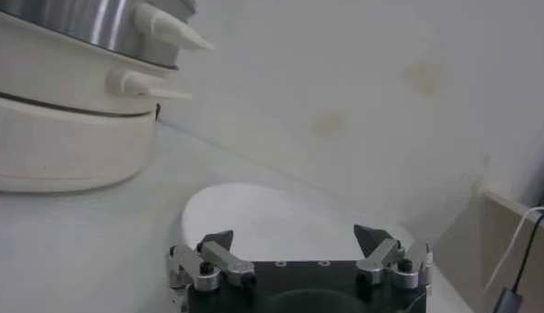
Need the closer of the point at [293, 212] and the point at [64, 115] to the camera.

the point at [64, 115]

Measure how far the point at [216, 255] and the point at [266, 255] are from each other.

183 millimetres

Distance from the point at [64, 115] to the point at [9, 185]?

77 millimetres

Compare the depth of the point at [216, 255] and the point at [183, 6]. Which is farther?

the point at [183, 6]

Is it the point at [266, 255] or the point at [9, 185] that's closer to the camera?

the point at [9, 185]

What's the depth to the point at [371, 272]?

144 millimetres

